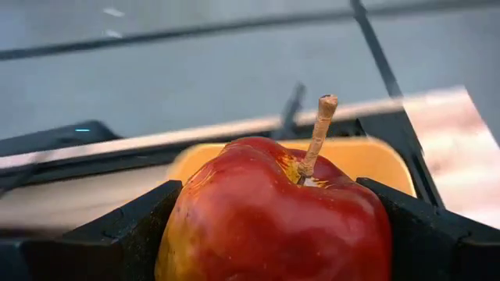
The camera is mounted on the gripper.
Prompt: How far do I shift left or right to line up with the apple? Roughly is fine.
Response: Left 8 mm

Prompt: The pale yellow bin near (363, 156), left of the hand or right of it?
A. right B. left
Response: A

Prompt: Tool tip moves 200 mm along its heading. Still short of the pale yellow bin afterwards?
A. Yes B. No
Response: B

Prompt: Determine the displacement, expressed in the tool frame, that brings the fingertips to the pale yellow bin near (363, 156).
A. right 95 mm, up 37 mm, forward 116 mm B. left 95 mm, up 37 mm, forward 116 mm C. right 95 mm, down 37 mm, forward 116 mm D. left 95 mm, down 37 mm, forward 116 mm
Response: C

